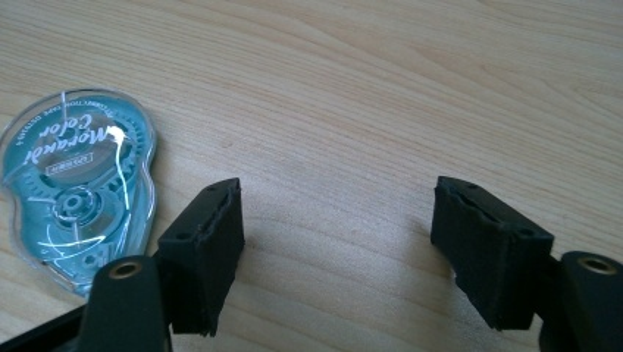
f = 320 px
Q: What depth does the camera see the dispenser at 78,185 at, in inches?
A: It's about 4.1 in away.
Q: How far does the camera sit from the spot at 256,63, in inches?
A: 6.0 in, roughly.
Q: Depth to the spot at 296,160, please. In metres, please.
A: That's 0.125 m.
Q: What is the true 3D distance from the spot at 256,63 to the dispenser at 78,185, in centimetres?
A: That's roughly 9.0 cm.
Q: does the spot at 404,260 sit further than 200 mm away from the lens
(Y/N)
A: N
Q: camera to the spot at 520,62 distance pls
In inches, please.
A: That's 6.1 in.
